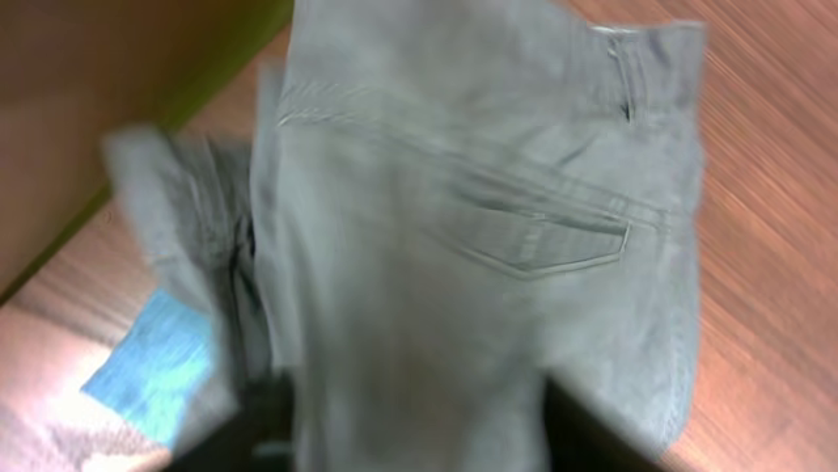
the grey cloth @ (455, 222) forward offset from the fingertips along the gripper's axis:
0.173 metres.
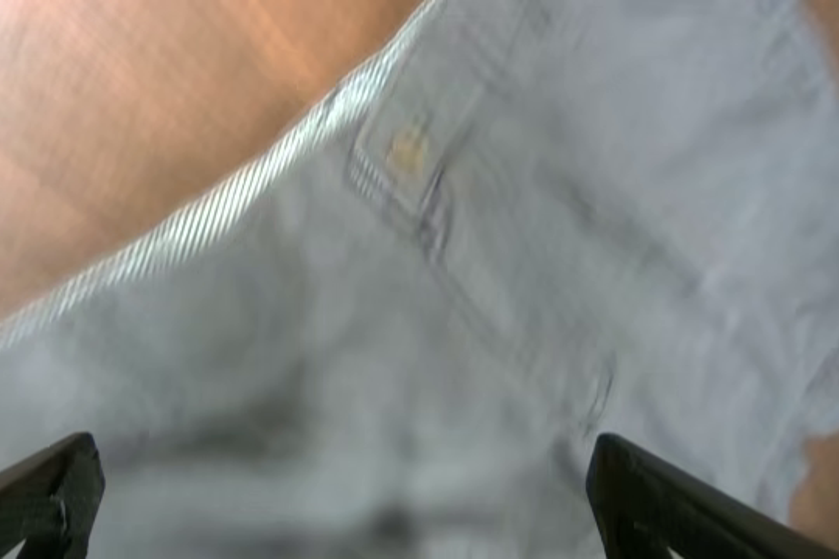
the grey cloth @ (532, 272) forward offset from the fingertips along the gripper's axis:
0.148 metres.
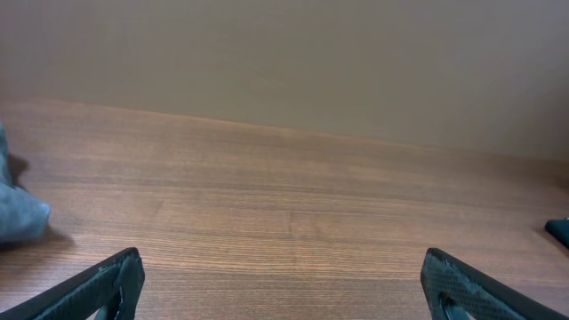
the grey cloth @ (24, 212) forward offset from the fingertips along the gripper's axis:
0.134 metres.
